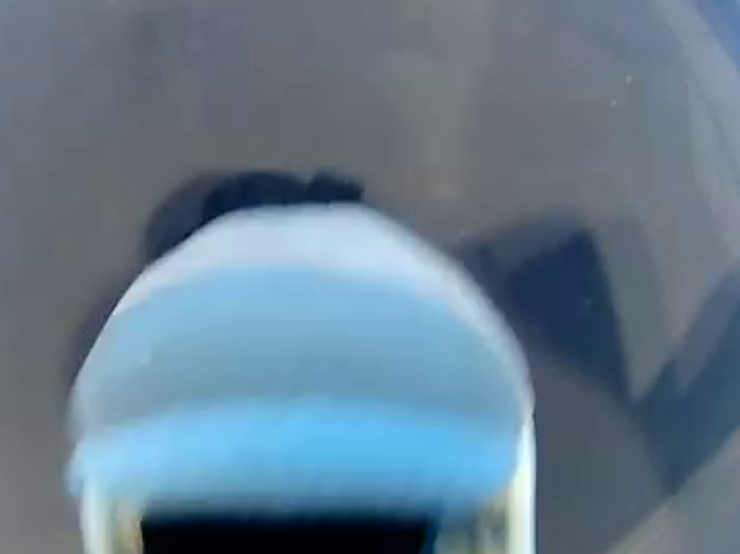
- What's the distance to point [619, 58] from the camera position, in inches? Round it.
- Roughly 7 inches from the viewpoint.
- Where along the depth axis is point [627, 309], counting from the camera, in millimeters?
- It's about 169 millimeters away.
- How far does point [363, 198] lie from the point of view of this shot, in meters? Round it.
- Roughly 0.15 meters.
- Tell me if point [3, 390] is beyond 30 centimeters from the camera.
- No.
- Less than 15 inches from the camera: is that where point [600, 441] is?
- Yes.
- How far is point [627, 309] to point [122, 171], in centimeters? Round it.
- 21 centimeters or so.
